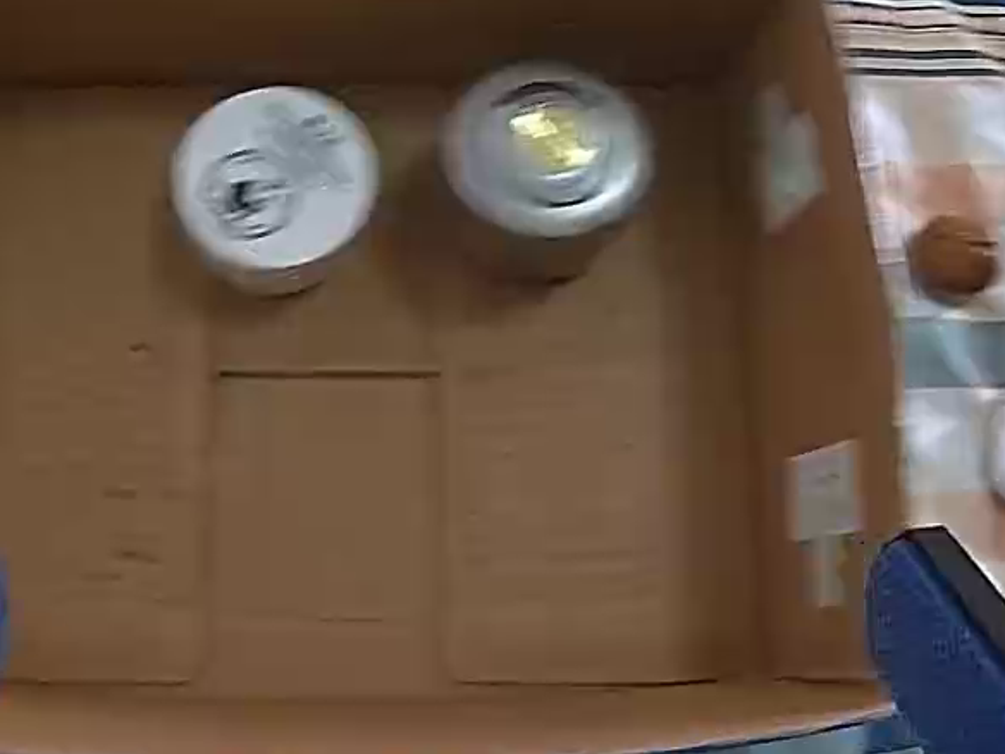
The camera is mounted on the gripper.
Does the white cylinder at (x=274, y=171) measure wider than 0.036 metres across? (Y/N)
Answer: Y
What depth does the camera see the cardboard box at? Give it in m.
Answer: 0.365 metres
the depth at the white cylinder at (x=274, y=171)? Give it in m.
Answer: 0.364 metres
